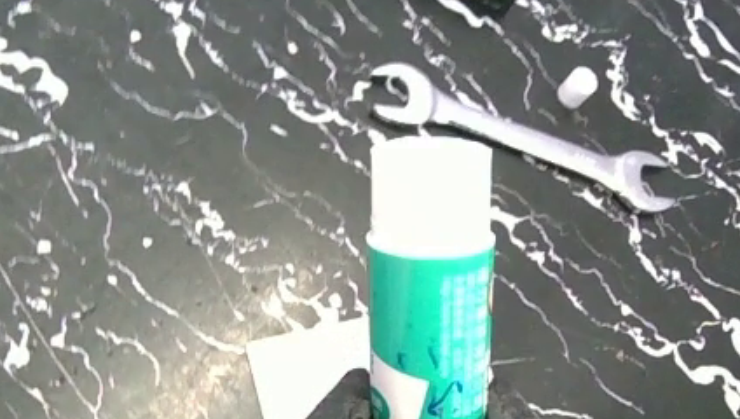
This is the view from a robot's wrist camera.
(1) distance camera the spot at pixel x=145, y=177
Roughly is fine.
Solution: about 42 centimeters
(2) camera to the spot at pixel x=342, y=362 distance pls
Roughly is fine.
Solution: about 41 centimeters
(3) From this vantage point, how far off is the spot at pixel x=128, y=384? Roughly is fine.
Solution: about 38 centimeters
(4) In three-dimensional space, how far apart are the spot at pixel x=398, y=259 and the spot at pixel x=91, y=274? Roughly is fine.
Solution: about 32 centimeters
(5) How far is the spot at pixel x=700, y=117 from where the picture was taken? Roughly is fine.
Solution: about 57 centimeters
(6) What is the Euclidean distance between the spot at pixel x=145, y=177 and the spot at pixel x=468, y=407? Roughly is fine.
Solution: about 34 centimeters
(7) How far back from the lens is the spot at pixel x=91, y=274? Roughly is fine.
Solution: about 39 centimeters
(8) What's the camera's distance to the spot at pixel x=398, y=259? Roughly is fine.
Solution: about 11 centimeters
